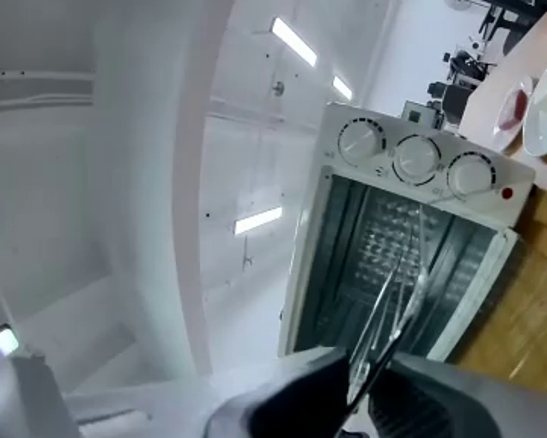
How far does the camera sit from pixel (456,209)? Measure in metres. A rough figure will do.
Around 0.20 m.
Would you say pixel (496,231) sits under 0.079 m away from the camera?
no
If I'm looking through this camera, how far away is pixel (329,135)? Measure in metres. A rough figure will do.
0.26 m from the camera.
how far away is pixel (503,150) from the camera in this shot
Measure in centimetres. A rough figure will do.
27 cm.
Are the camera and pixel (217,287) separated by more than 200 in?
no
